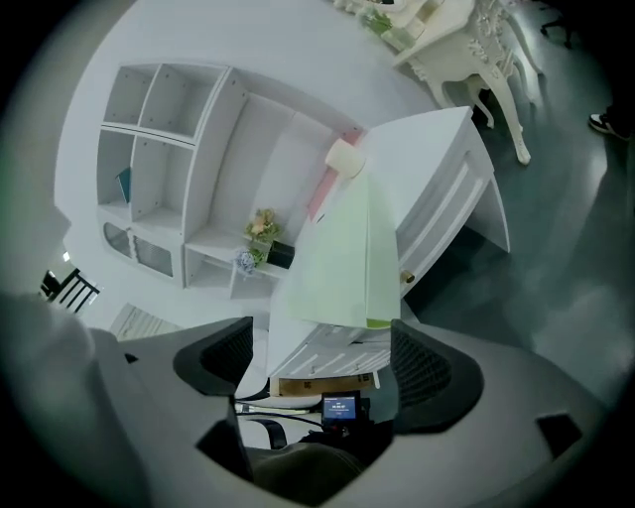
range offset the spot at 218,250 behind the spot at 338,176 (centimetres): 9
range offset the spot at 210,130 behind the spot at 436,222 (centimetres): 15
range offset the spot at 243,284 behind the spot at 251,252 (centimetres): 30
the spot at 199,267 distance from viewpoint (centimetres): 77
